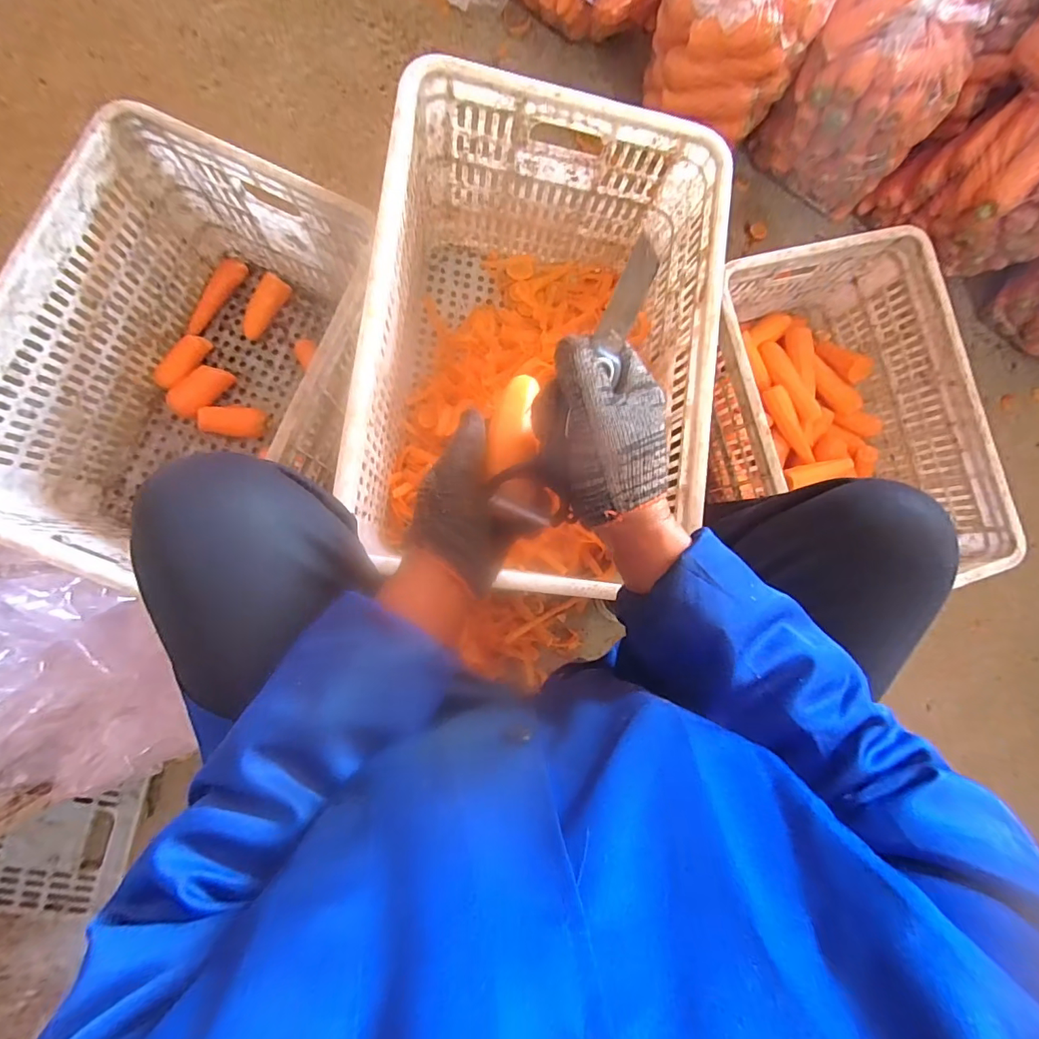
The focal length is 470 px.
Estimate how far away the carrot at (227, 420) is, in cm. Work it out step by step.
Edge pixels: (195, 415), (267, 425)
True span ~ 11.4 cm
Span in pixels = sqrt((267 - 195)**2 + (425 - 415)**2) = 73 px
Depth = focal length * true span / span in pixels = 470 * 11.4 / 73 = 73.4 cm
